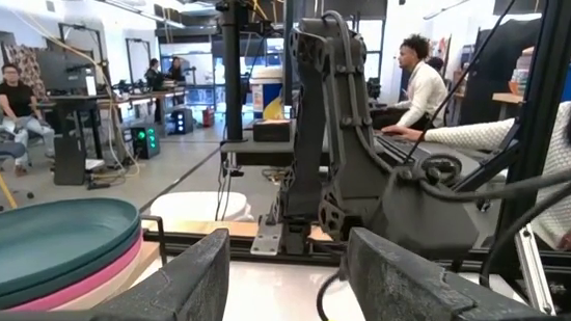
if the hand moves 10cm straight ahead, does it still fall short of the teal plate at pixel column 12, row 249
Yep

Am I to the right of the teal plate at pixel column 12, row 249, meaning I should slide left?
Yep

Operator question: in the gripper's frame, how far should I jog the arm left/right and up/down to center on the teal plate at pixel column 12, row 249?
Left 25.9cm / down 11.5cm

